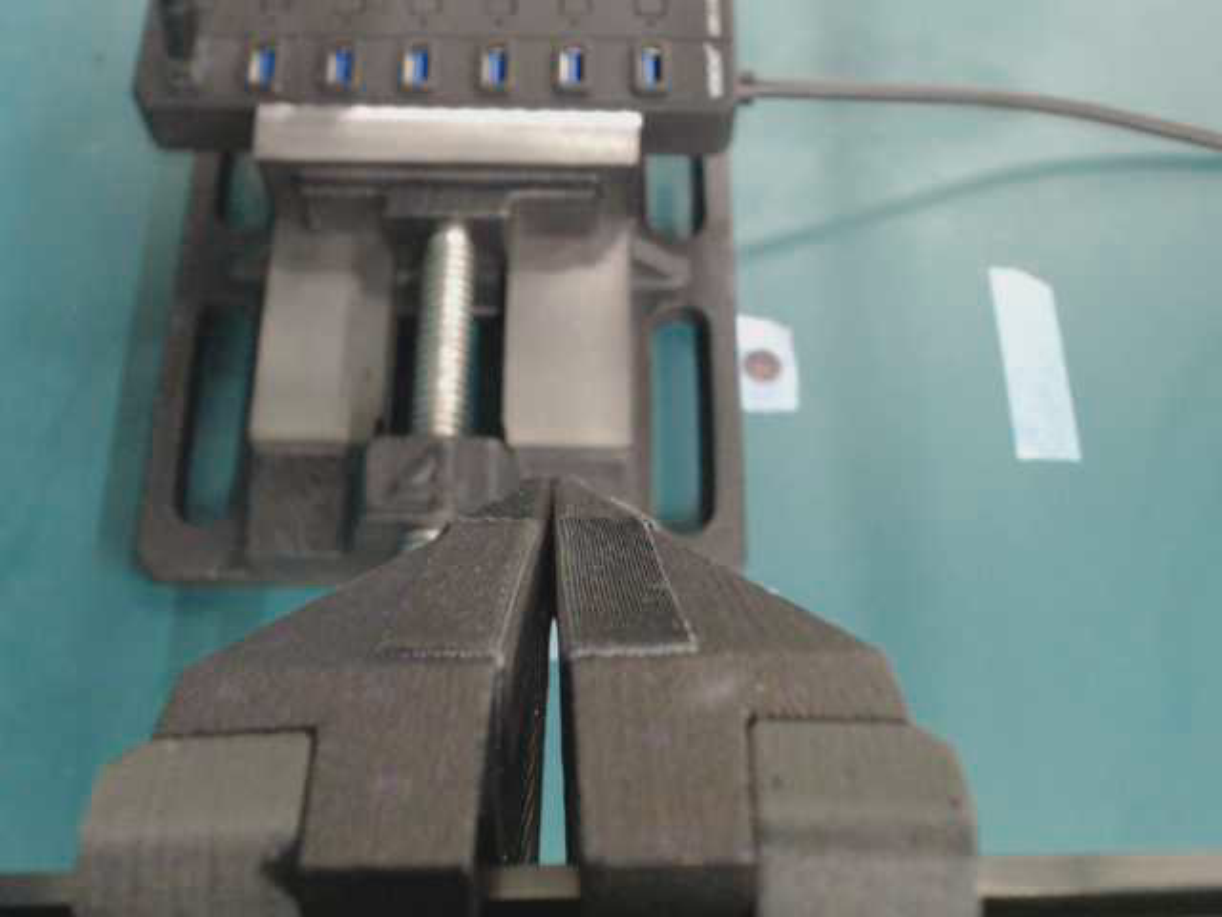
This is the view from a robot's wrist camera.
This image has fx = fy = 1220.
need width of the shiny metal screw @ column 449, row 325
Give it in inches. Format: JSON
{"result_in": 0.5}
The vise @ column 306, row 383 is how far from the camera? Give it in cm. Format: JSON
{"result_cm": 30.5}
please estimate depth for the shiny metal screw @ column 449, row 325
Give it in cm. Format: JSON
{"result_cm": 30.1}
